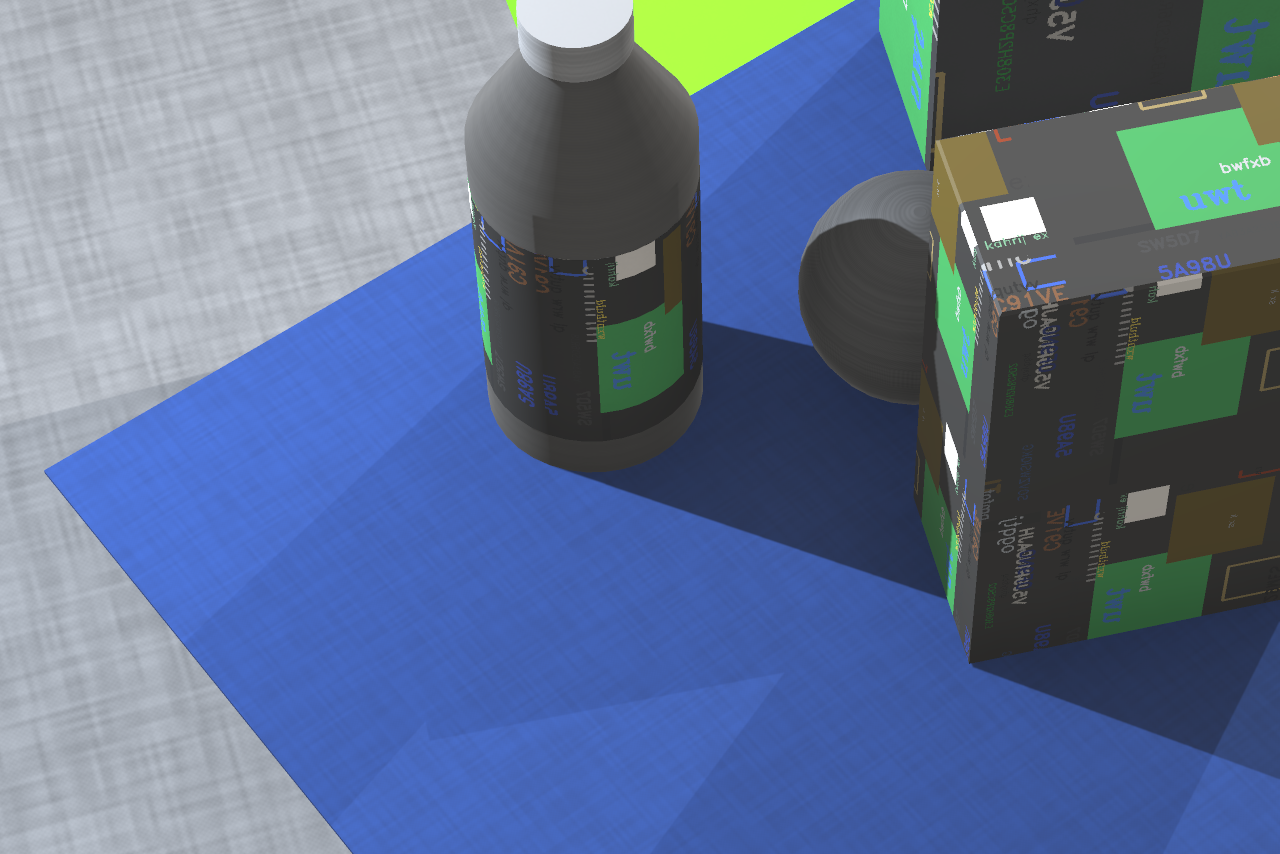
Q: How long would a straight line from the spot at 633,164 to the bottle at 587,240 be? Measure in cm. Use a full sentence.
A: A string stretched from the spot at 633,164 to the bottle at 587,240 would measure 2.5 cm.
Q: I'd like the distance from the camera to the bottle at 587,240. Measure in cm. Tell me briefly.
A: The bottle at 587,240 sits 97.9 cm from the camera.
Q: I want to know how far the spot at 1220,190 is from the spot at 1224,409. Measure in cm. Use a full sentence.
A: A straight line from the spot at 1220,190 to the spot at 1224,409 would be 6.3 cm long.
Q: Give me the depth of the spot at 1186,767. Measure in cm. Use a full sentence.
A: The photo places the spot at 1186,767 at a depth of 100.0 cm.
Q: Depth-wise, the spot at 1232,573 or the spot at 317,308: which comes first? Use a full sentence.
A: Looking at the spot at 1232,573 and the spot at 317,308, what sits nearer the lens is the spot at 1232,573.
